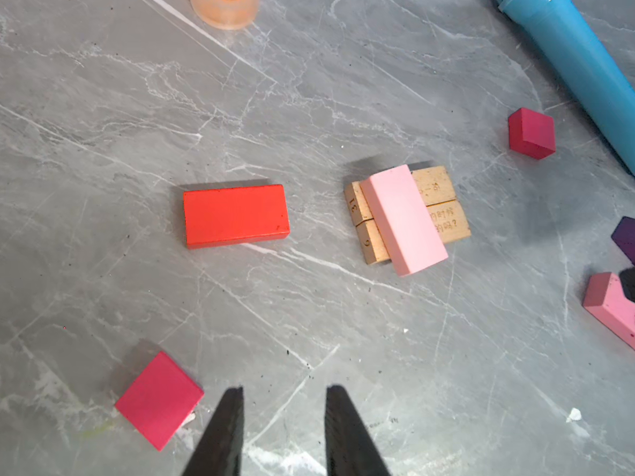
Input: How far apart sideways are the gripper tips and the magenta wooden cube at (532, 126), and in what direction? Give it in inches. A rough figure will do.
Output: 8in to the right.
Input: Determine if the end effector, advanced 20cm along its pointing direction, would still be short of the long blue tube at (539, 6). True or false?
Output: True.
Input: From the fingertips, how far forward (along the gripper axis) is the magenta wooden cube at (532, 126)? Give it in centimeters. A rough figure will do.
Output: 22cm.
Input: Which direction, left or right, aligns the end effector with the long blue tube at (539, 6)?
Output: Right.
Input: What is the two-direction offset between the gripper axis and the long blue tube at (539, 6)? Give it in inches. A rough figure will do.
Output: 9in to the right, 4in up.
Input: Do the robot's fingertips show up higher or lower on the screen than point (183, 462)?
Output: Higher.
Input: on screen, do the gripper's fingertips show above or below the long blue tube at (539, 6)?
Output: Below.
